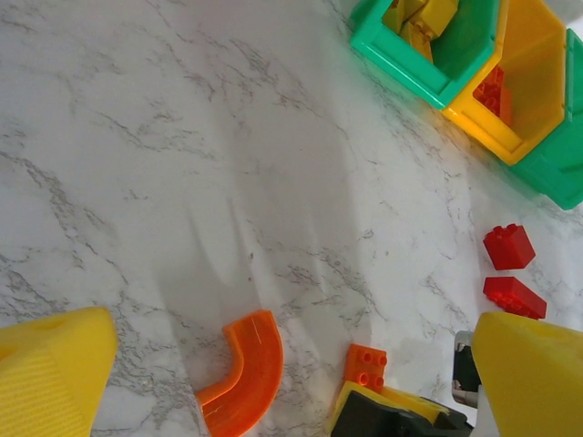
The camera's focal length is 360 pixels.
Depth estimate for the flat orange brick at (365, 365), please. 28.4 centimeters
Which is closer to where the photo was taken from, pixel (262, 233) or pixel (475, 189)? Pixel (262, 233)
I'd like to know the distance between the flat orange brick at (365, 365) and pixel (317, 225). 11.9 centimeters
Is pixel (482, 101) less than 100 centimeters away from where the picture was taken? Yes
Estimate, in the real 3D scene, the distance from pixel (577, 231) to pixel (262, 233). 49.8 centimeters
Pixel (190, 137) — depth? 26.1 centimeters
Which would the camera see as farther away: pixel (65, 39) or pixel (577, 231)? Pixel (577, 231)
